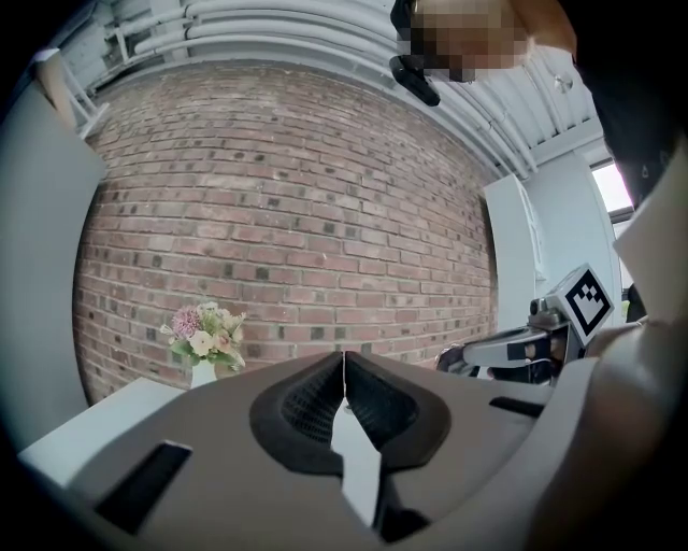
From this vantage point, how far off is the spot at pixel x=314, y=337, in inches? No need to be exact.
20
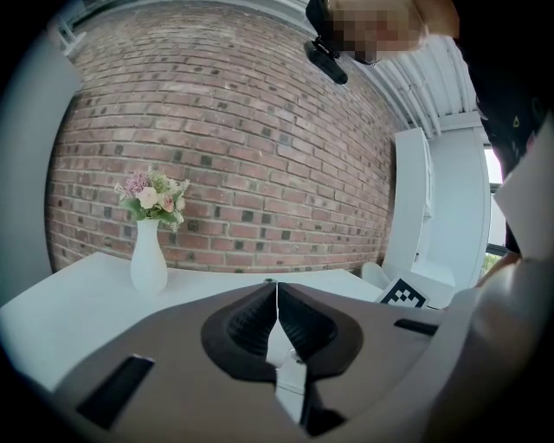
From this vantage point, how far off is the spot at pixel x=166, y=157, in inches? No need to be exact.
14
